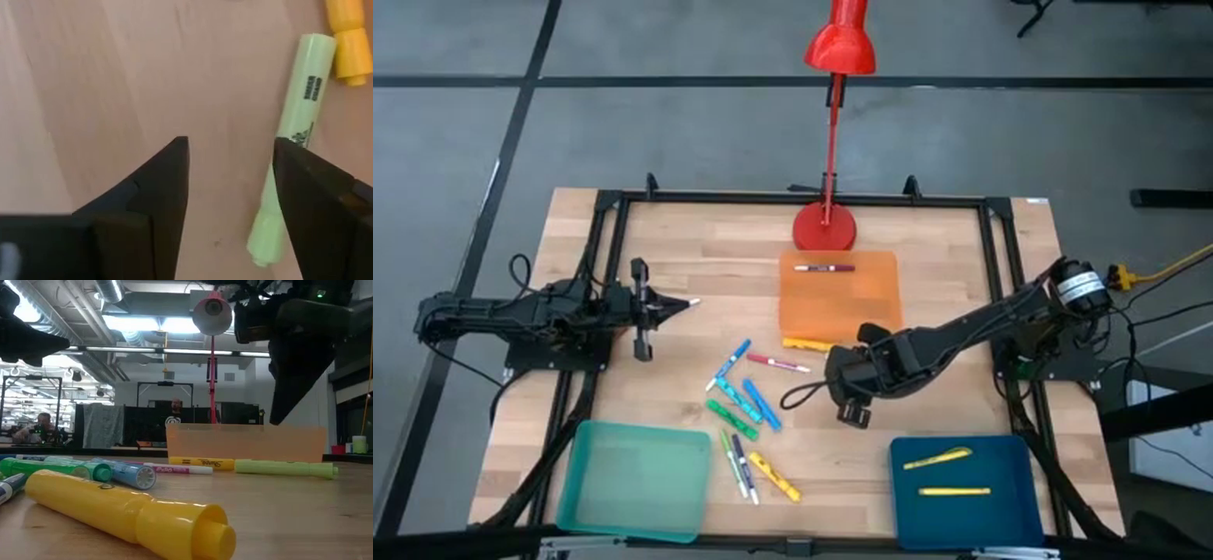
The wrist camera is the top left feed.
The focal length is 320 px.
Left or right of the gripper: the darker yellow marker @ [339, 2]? right
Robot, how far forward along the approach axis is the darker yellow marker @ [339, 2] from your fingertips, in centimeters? 7.1
